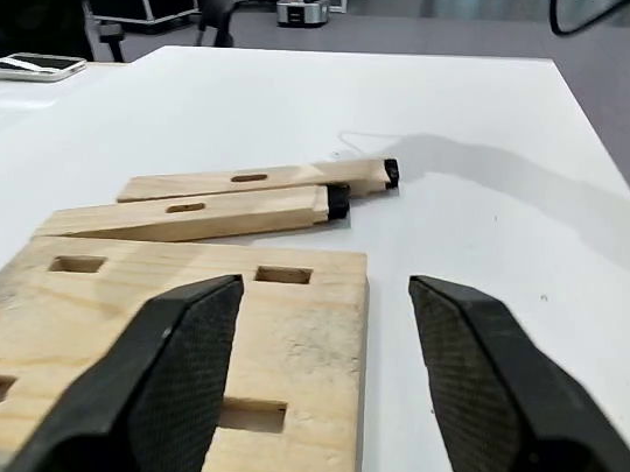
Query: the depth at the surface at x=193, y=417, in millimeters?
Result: 68 millimeters
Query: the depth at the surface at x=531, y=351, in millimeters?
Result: 58 millimeters
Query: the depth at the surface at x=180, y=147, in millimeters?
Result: 404 millimeters
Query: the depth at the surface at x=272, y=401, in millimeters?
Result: 156 millimeters
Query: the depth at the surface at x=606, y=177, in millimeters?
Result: 320 millimeters
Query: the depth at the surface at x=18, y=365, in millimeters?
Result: 180 millimeters
